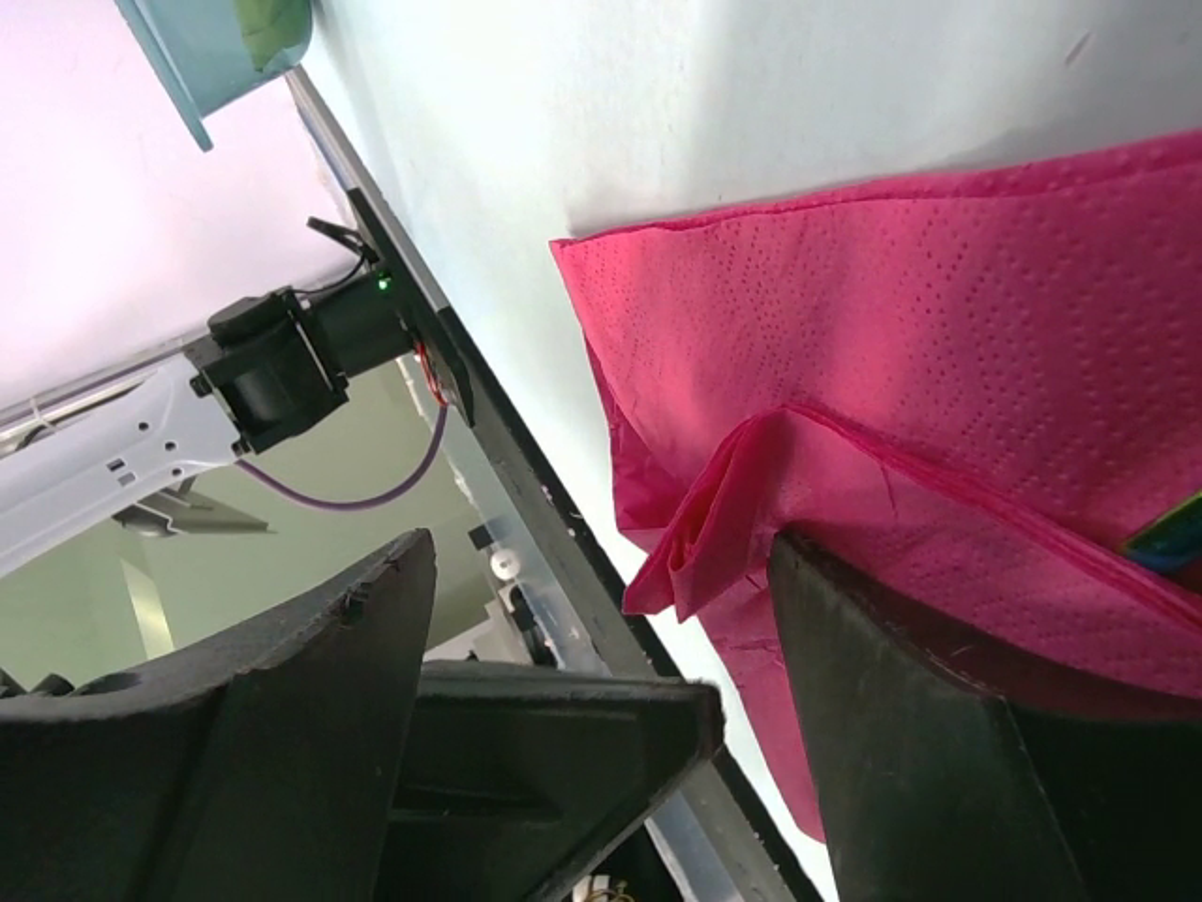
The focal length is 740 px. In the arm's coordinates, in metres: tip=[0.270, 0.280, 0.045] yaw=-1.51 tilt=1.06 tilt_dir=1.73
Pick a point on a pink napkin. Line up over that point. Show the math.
Pink napkin: pixel (936, 374)
Where the gripper would land: (660, 510)
Gap right in the image ≈ 0.031 m
Gap up in the image ≈ 0.064 m
Image right, in the arm's axes = (cos(yaw), sin(yaw)) = (cos(-1.51), sin(-1.51)) = (0.061, -0.998)
Image up, in the arm's axes = (-sin(yaw), cos(yaw)) = (0.998, 0.061)
Move = gap right × image right + gap up × image up = 0.031 × (0.061, -0.998) + 0.064 × (0.998, 0.061) = (0.066, -0.027) m
New position = tip + move = (0.270, 0.280) + (0.066, -0.027) = (0.336, 0.253) m
Length of the move = √(0.066² + (-0.027)²) = 0.071 m
Lined up before moving (within 0.02 m)? 0.071 ≥ 0.02, so no
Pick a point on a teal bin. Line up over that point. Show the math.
Teal bin: pixel (211, 51)
Where the gripper would land: (660, 510)
Gap right in the image ≈ -0.342 m
Gap up in the image ≈ -0.043 m, after correcting for the viewing angle (in raw pixels, the point is above the landing spot)
Image right, in the arm's axes = (cos(yaw), sin(yaw)) = (cos(-1.51), sin(-1.51)) = (0.061, -0.998)
Image up, in the arm's axes = (-sin(yaw), cos(yaw)) = (0.998, 0.061)
Move = gap right × image right + gap up × image up = -0.342 × (0.061, -0.998) + (-0.043) × (0.998, 0.061) = (-0.064, 0.339) m
New position = tip + move = (0.270, 0.280) + (-0.064, 0.339) = (0.206, 0.619) m
Length of the move = √((-0.064)² + 0.339²) = 0.345 m
Lined up before moving (within 0.02 m)? 0.345 ≥ 0.02, so no
